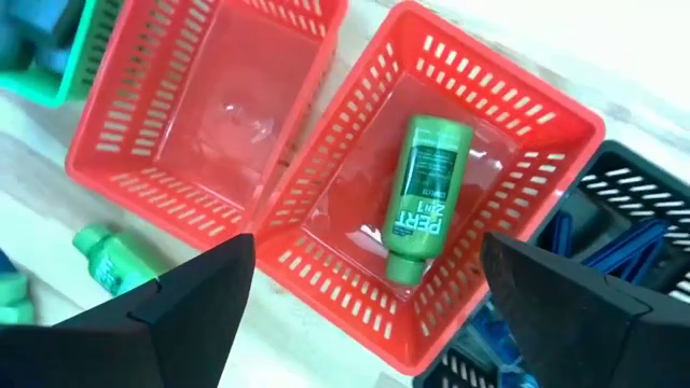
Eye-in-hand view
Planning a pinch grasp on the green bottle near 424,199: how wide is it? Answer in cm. approximately 3.6 centimeters
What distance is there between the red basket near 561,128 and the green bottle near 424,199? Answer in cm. approximately 7.6 centimeters
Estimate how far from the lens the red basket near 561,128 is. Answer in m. approximately 0.173 meters
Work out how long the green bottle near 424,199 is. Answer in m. approximately 0.097 meters
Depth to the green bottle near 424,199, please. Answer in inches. approximately 7.7 inches
